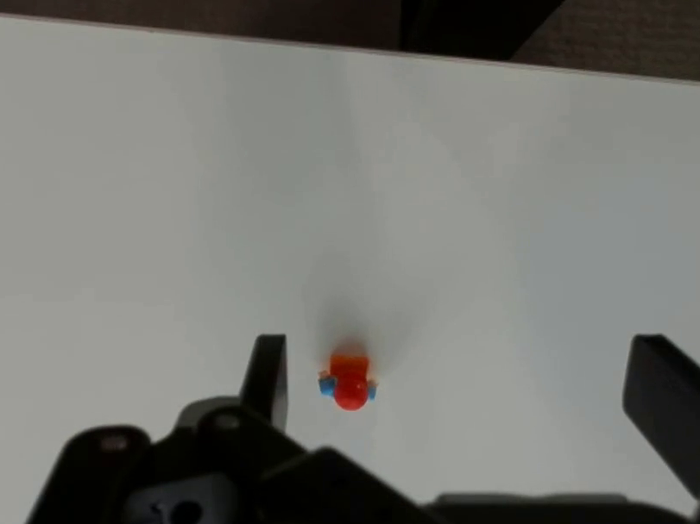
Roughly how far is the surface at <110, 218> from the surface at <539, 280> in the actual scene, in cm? 17.4
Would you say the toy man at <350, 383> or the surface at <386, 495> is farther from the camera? toy man at <350, 383>
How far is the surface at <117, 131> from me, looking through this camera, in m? 0.250
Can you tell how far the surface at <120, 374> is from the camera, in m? 0.252
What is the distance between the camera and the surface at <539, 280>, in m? 0.259
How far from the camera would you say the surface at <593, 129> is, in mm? 257
